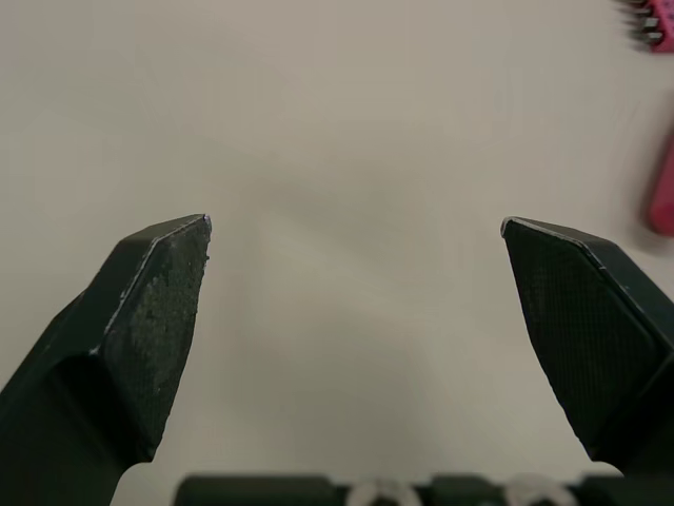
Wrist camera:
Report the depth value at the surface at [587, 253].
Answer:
2.7 inches
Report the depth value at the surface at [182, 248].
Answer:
3.2 inches
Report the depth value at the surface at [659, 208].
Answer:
6.2 inches
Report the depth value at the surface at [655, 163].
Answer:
6.9 inches
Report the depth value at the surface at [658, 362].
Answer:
2.1 inches
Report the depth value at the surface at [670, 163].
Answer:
6.8 inches
